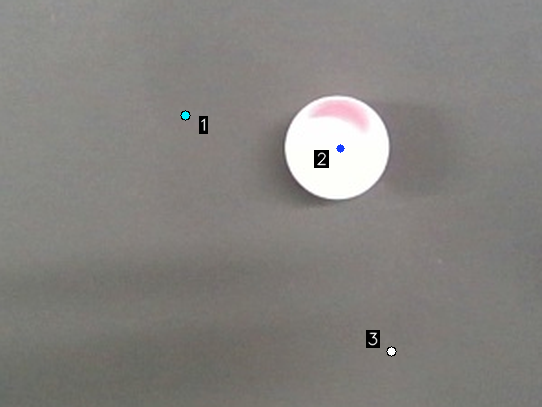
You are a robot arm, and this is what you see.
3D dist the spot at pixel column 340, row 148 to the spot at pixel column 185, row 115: 0.147m
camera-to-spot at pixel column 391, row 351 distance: 0.644m
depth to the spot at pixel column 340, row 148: 0.541m
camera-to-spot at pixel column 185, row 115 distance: 0.609m
